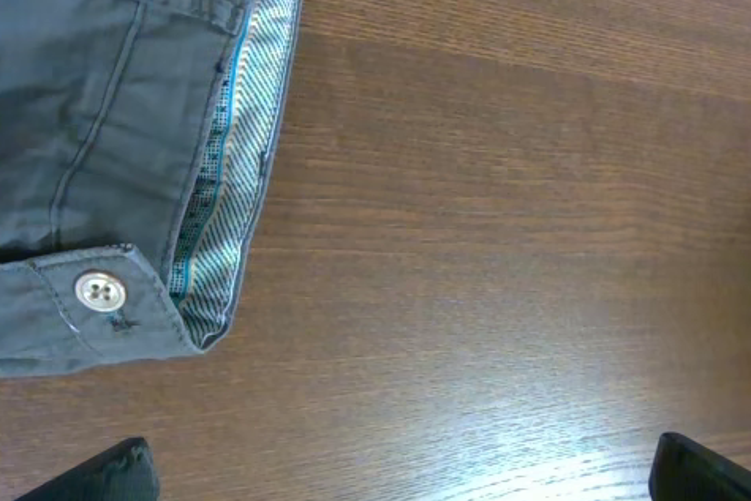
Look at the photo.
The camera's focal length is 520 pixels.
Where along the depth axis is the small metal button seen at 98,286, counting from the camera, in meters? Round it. 0.17 meters
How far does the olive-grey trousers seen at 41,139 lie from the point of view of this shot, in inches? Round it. 7 inches
